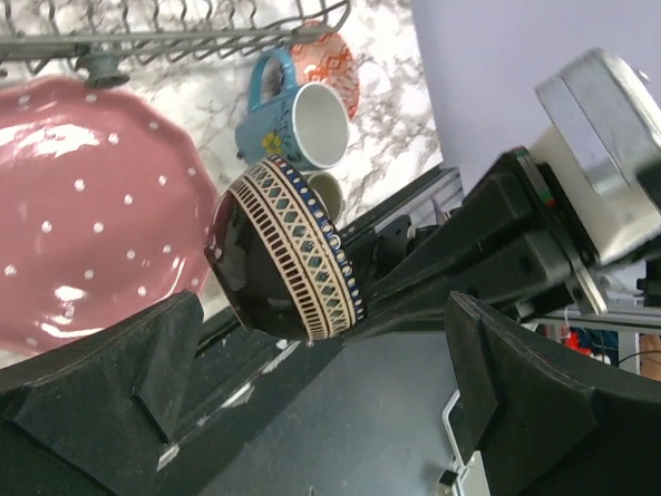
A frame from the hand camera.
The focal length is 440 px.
Which one is farther, camera-wise: point (451, 447) or point (37, 231)?
point (451, 447)
What's the camera depth reading for point (285, 12)?
~52.3 cm
Find the difference in distance from the camera, point (425, 401) versus point (387, 255).
~14.2 cm
Measure how far point (52, 322) and point (387, 255) are from each other.
~42.6 cm
Depth estimate for point (52, 322), please.
~29.7 cm
What distance separates point (593, 42) from the camera?
~63.2 cm
Judging from the image, how far is point (425, 401) from point (593, 42)?
~63.3 cm
Judging from the image, how far is point (37, 231) from point (451, 447)?
~80.1 cm
